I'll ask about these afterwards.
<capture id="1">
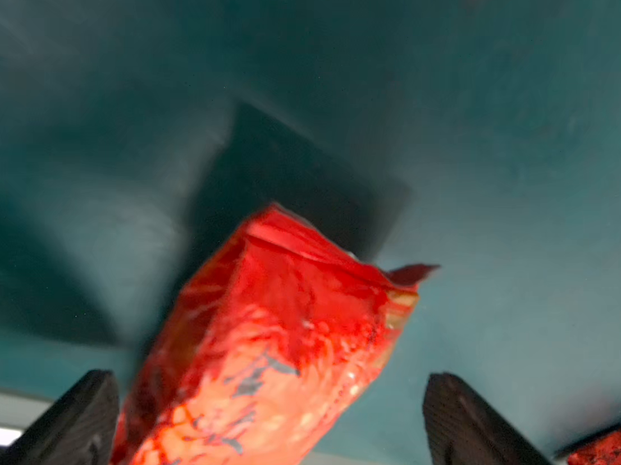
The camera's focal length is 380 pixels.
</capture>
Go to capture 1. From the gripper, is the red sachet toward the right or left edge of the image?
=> right
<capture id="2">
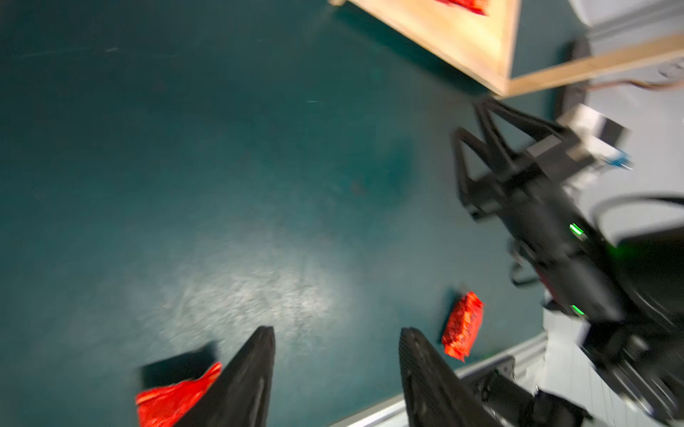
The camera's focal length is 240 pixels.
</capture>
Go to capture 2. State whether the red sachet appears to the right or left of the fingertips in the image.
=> right
